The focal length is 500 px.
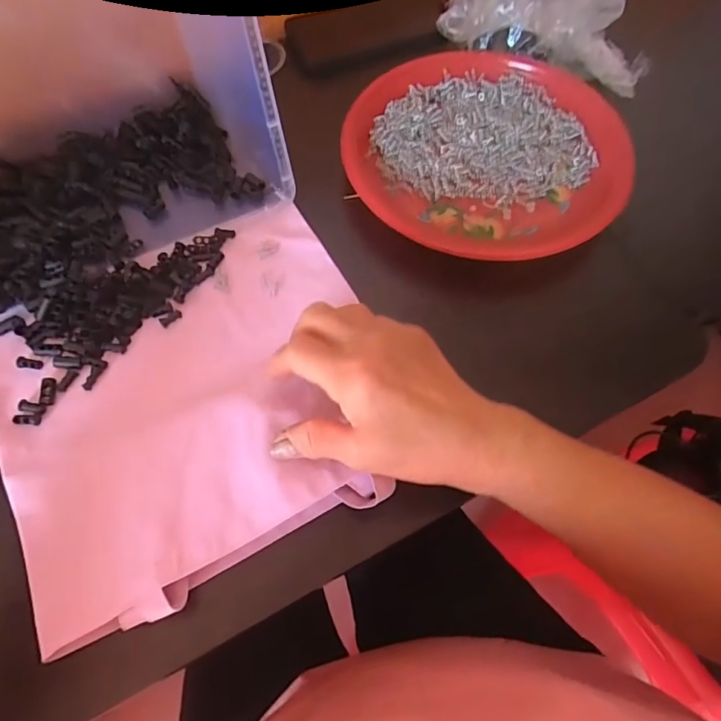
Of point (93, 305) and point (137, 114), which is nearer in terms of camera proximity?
point (93, 305)

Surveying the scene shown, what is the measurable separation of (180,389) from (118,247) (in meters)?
0.13

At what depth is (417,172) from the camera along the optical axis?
43.2 cm

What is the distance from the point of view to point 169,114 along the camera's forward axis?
1.470 feet

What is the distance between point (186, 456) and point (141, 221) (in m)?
0.22

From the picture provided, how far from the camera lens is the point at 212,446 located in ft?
1.05

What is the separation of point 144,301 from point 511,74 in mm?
392

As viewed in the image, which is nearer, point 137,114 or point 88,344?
point 88,344

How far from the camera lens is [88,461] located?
1.054ft

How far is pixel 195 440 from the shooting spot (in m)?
0.32

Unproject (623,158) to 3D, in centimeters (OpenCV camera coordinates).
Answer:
(22.0, -16.9, 42.0)

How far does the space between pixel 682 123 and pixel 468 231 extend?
1.512 ft

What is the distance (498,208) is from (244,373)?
9.82 inches

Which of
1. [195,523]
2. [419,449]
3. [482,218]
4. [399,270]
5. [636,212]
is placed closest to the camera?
[419,449]

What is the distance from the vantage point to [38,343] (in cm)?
36.3

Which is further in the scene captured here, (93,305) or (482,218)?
(482,218)

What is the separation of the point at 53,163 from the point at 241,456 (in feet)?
1.04

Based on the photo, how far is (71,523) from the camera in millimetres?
298

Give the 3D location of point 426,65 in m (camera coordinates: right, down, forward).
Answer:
(0.063, -0.284, 0.484)

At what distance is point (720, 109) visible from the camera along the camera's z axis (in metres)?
0.61

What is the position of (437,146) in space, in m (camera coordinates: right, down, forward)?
(0.068, -0.191, 0.447)

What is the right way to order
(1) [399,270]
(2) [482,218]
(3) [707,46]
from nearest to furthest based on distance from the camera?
(2) [482,218]
(1) [399,270]
(3) [707,46]

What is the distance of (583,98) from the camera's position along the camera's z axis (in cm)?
44.7
